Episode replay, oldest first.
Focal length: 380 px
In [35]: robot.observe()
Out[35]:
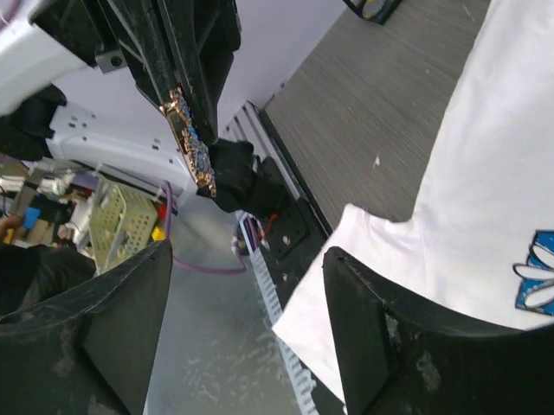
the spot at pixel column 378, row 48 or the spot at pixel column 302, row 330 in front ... The spot at pixel column 302, row 330.
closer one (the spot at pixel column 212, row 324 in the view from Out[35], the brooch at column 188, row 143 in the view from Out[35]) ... The brooch at column 188, row 143 in the view from Out[35].
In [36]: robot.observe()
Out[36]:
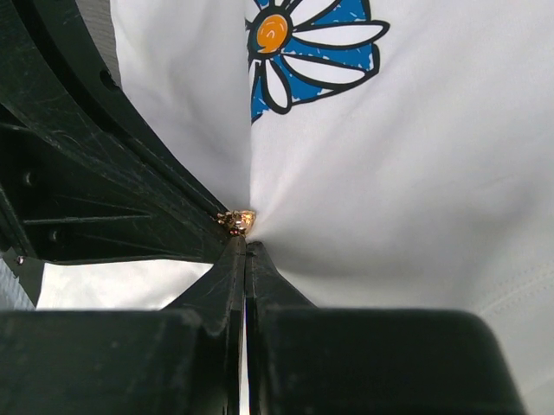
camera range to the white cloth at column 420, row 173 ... 13.4cm.
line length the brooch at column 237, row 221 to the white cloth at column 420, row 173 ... 7.1cm.
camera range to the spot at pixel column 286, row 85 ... 15.9cm.
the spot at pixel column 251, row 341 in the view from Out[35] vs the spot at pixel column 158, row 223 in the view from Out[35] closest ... The spot at pixel column 251, row 341 in the view from Out[35].
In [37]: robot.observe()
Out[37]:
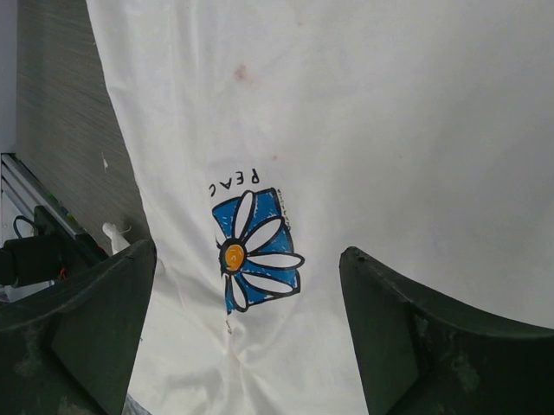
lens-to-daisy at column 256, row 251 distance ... 23.7cm.
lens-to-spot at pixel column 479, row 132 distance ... 16.3cm.
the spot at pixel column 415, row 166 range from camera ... 18.2cm.
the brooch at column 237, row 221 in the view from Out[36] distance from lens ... 15.2cm.
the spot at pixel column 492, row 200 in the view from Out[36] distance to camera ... 12.5cm.
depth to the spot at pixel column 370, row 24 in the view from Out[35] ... 60.0cm.
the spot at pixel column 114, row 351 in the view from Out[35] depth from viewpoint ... 8.8cm.
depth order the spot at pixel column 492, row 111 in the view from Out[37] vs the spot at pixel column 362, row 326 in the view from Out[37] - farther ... The spot at pixel column 492, row 111 in the view from Out[37].
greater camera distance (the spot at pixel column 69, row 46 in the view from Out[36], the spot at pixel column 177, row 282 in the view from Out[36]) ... The spot at pixel column 177, row 282 in the view from Out[36].
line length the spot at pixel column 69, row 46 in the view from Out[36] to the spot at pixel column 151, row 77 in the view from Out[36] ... 11.3cm.
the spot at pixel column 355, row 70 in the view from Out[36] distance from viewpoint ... 14.6cm.
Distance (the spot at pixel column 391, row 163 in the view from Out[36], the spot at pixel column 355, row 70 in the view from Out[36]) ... 3.9cm.
